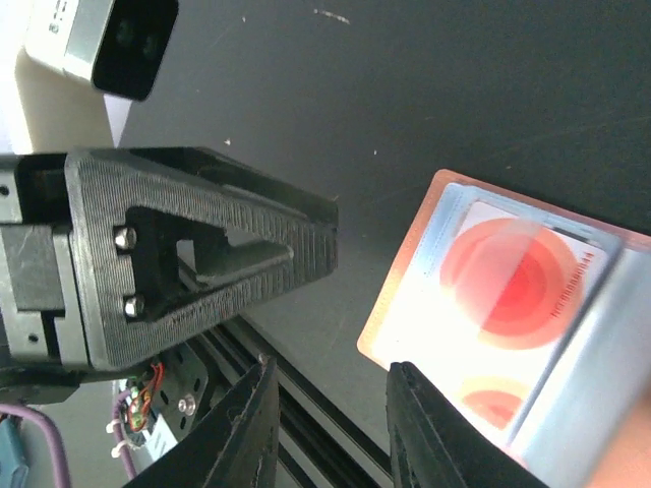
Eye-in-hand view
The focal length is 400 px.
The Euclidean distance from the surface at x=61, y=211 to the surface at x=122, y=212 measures 2.7 cm.
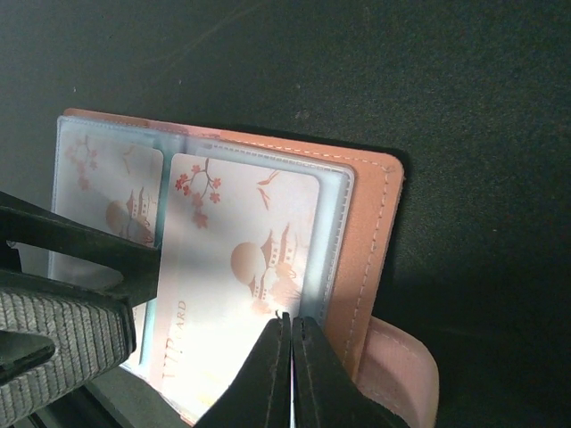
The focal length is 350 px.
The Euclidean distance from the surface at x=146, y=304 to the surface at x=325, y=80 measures 9.7 cm.
